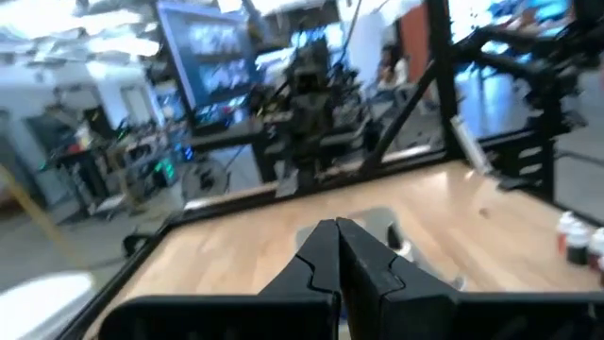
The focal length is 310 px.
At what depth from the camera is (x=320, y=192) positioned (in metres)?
0.761

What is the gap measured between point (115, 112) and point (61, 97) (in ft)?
2.177

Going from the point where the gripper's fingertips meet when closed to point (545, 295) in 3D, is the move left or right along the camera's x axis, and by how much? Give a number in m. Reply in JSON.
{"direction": "right", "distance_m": 0.019}

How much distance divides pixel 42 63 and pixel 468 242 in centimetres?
553.0

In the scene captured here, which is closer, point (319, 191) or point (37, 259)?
point (319, 191)

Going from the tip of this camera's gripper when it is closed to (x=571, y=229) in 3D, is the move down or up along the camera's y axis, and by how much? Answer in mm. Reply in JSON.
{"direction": "down", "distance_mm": 45}

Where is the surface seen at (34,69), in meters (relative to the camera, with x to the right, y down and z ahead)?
(-3.640, -1.397, 4.078)

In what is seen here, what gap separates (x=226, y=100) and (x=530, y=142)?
114.1 cm

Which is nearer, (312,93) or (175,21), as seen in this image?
(312,93)

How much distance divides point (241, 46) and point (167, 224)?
3.531ft

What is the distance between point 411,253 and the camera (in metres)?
0.286

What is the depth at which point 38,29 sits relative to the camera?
405.0 centimetres

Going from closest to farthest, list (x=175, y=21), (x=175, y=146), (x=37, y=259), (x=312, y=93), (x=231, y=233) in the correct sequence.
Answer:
(x=312, y=93) → (x=231, y=233) → (x=175, y=21) → (x=37, y=259) → (x=175, y=146)

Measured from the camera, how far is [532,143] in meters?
0.718

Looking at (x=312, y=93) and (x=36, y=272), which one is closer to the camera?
(x=312, y=93)

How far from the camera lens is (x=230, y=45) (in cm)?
144.5

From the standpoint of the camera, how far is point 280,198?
2.496ft

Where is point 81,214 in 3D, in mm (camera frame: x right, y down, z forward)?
(-2910, 545, 3952)

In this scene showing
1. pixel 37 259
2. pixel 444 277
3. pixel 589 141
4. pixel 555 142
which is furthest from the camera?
pixel 37 259

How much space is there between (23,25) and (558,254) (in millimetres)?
5749

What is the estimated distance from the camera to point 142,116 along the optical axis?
486.8 cm

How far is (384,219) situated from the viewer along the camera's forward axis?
0.405 metres

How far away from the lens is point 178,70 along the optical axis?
1158 mm

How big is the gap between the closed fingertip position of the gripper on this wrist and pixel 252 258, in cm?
46.0

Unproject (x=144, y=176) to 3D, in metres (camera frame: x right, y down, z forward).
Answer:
(-2.216, 0.042, 4.223)

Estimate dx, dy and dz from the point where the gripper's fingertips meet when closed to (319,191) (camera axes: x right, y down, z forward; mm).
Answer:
(27, 26, 654)

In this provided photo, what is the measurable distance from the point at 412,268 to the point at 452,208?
0.518m
